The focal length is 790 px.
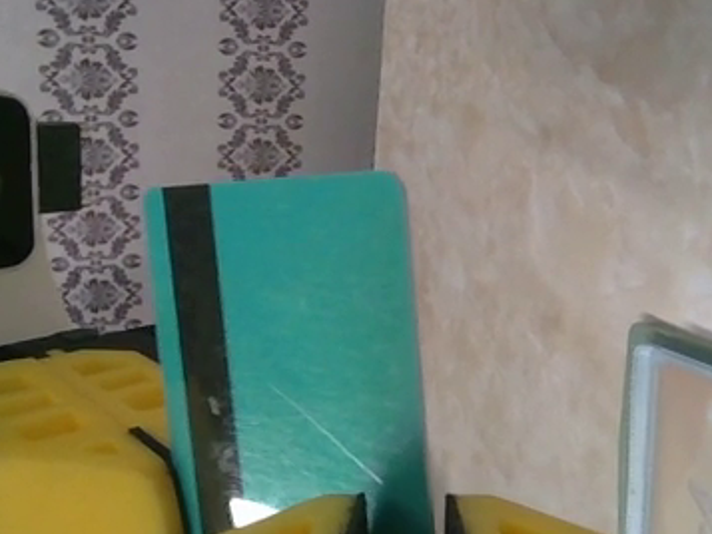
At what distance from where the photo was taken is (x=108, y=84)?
0.611m

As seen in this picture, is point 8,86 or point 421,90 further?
point 8,86

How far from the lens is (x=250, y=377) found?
108 mm

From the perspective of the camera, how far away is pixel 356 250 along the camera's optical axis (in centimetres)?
9.4

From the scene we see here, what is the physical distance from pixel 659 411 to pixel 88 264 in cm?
50.3

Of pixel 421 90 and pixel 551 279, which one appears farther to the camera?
pixel 421 90

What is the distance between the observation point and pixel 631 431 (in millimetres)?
292

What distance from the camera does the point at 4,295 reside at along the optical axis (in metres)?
0.190

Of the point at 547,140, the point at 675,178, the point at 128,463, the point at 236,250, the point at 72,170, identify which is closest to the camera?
the point at 236,250

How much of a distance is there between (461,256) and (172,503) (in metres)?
0.331

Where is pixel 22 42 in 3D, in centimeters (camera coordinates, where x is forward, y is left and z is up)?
(58.5, 24.5, 16.6)

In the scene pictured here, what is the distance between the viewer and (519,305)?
1.241ft

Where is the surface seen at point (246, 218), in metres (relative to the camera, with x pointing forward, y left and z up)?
(0.104, 0.014, 0.007)

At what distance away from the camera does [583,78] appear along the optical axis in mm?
315

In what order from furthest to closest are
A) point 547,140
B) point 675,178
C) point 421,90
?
point 421,90 > point 547,140 > point 675,178

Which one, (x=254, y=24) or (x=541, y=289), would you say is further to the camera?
(x=254, y=24)

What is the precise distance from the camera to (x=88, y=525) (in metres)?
0.126

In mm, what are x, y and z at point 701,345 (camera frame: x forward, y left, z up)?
(256, -115, -26)

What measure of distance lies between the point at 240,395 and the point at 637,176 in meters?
0.218

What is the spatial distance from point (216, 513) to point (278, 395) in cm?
2.6

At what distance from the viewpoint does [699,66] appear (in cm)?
25.0

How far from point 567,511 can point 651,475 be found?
0.075m

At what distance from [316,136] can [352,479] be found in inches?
23.03
